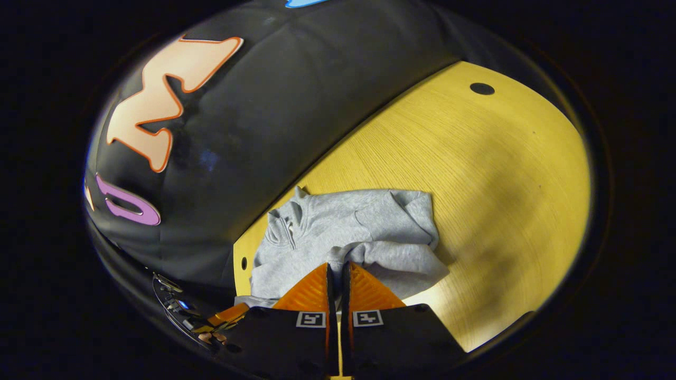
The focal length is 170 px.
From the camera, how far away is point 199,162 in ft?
0.960

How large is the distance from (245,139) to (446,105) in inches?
16.19

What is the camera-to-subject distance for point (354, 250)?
14.8cm

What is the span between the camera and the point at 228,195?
1.329 feet

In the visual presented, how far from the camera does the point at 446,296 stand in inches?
5.41

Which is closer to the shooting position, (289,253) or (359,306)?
(359,306)

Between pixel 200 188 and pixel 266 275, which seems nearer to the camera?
pixel 266 275

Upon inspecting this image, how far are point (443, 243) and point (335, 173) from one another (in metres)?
0.256

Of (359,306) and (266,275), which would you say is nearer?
(359,306)

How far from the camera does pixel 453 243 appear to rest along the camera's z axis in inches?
6.44

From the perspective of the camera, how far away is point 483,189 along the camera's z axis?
0.157m

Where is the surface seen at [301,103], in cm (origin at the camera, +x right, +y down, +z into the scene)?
(-7.2, -19.9, 27.9)

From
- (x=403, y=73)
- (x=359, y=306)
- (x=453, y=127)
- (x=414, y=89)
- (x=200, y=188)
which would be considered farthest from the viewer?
(x=200, y=188)

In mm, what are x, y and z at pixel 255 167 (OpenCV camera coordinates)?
(-199, -74, 367)

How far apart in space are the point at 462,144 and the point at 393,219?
0.168 metres

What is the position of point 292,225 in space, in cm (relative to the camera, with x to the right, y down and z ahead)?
(-10.0, 7.6, 35.4)

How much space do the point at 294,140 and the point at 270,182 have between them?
5.89 inches

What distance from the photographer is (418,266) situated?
136mm

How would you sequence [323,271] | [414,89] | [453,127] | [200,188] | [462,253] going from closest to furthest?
[323,271]
[462,253]
[453,127]
[414,89]
[200,188]

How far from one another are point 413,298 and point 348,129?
1.259ft

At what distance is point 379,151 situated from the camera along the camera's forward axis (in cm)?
29.6

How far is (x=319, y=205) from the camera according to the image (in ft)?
1.001

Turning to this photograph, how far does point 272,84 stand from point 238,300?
53.2 cm
